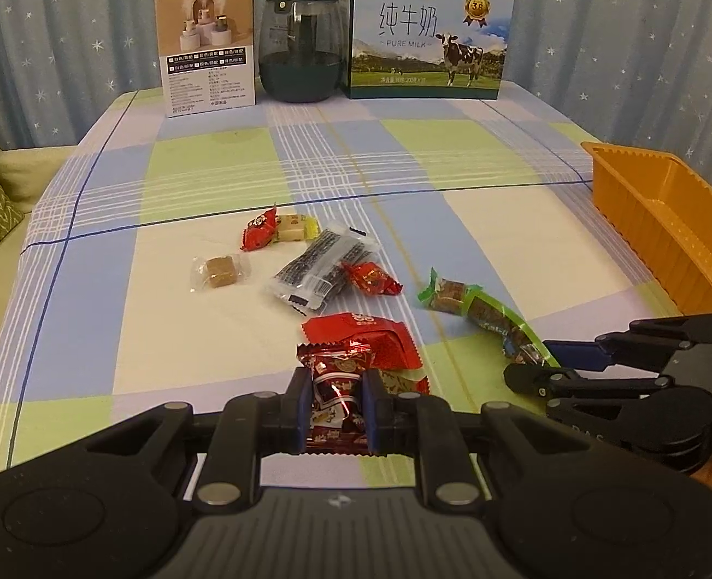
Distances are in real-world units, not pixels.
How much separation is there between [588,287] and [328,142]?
324 millimetres

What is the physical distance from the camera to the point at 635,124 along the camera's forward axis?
86.8 centimetres

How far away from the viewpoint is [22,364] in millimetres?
221

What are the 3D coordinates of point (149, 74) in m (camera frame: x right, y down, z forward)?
(-0.490, -0.512, 0.789)

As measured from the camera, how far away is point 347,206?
36.8cm

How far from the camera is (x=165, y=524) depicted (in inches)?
1.95

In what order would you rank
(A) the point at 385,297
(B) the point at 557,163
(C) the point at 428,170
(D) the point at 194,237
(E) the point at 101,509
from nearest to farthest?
(E) the point at 101,509, (A) the point at 385,297, (D) the point at 194,237, (C) the point at 428,170, (B) the point at 557,163

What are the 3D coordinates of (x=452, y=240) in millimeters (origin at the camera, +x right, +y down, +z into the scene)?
(84, -43, 349)

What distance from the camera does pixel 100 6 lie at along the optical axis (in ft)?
2.071

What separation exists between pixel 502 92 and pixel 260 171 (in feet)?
1.728

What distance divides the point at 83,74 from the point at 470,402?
44.67 inches

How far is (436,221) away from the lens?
1.206 feet

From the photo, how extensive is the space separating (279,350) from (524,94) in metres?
0.713

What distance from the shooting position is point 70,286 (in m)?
0.276

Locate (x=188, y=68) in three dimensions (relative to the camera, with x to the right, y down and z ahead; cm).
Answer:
(-22.6, -29.9, 46.4)

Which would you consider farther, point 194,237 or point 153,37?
point 153,37

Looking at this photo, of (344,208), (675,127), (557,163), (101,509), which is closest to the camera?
(101,509)

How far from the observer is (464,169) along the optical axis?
0.438 metres

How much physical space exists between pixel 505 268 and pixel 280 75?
1.345 feet

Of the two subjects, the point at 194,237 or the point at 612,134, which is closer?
the point at 194,237

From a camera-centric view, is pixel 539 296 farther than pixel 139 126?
No

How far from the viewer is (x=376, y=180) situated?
403mm

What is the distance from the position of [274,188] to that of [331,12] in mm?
310
